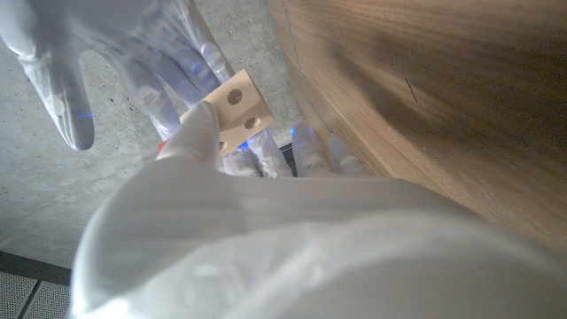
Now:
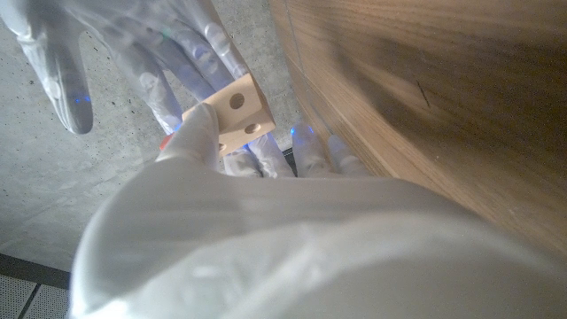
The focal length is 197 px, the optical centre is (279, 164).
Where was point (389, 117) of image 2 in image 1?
[381, 112]
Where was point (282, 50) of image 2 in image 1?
[279, 46]
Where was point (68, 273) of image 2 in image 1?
[69, 270]
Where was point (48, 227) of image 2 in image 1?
[48, 224]
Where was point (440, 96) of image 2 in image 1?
[426, 91]
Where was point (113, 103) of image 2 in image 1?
[112, 100]
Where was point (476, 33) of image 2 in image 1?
[455, 32]
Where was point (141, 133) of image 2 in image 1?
[139, 130]
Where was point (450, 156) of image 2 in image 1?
[436, 148]
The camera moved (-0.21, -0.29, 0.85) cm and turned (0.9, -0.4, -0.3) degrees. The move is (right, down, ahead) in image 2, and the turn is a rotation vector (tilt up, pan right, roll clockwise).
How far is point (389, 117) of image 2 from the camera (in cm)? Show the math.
In image 1: (381, 112)
Lens distortion: small
Without the rotation = (381, 112) rotated by (-0.9, 0.4, 0.3) degrees = (383, 116)
Parallax in x = 383 − 389 = -6 px, too small to triangulate
Depth ≈ 20.8 cm
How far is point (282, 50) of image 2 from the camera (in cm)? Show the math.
In image 1: (279, 46)
Lens distortion: small, but non-square pixels can throw off triangulation
Depth ≈ 66.1 cm
